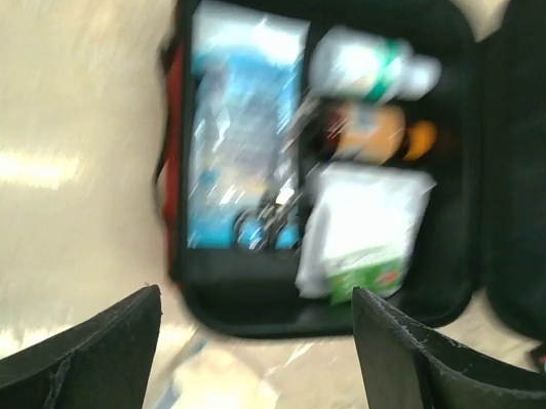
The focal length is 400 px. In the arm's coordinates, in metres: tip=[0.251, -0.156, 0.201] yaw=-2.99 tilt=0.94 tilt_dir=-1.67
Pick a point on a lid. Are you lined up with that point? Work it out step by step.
Lid: at (541, 148)
Spot straight below the gripper: (192, 271)
Offset right in the picture ≈ 0.206 m
Offset up in the picture ≈ 0.084 m
Picture right, in the arm's axes = (cos(yaw), sin(yaw)) = (cos(-2.99), sin(-2.99)) = (-0.989, -0.151)
Picture up, in the arm's axes = (-sin(yaw), cos(yaw)) = (0.151, -0.989)
Move = offset right × picture right + offset up × picture up = 0.206 × (-0.989, -0.151) + 0.084 × (0.151, -0.989) = (-0.191, -0.114) m
Target = tip + move = (0.251, -0.156) + (-0.191, -0.114) = (0.060, -0.270) m
Distance to move = √((-0.191)² + (-0.114)²) = 0.222 m
Lined up (within 0.02 m)? 0.222 ≥ 0.02, so no
